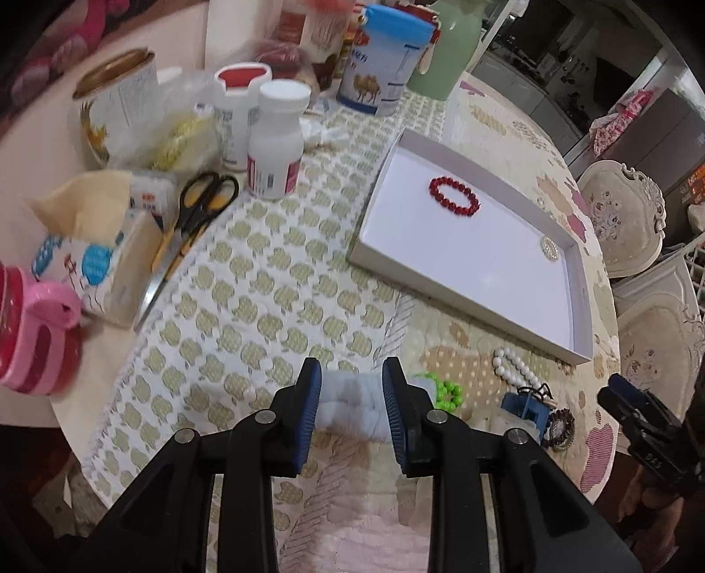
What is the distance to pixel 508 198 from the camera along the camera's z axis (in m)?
0.327

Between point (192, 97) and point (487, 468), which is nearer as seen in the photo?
point (487, 468)

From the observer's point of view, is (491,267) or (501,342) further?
(491,267)

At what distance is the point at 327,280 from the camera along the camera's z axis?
223 mm

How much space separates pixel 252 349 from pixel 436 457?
0.515ft

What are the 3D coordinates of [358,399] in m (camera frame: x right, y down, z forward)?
(0.003, 0.065, 0.162)

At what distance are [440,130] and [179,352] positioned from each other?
0.472 metres

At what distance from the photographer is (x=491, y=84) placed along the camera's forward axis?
210.1 centimetres

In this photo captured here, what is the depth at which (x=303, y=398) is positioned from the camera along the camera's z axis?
86 millimetres

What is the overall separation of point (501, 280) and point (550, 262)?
0.453 feet

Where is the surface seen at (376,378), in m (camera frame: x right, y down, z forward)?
(0.015, 0.054, 0.173)

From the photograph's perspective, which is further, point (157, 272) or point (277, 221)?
point (277, 221)

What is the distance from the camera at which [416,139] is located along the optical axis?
0.999 ft

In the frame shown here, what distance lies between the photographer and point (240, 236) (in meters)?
0.211

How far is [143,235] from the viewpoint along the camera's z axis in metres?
0.163

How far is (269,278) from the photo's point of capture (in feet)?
0.688

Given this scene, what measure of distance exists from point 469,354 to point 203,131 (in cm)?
33.1
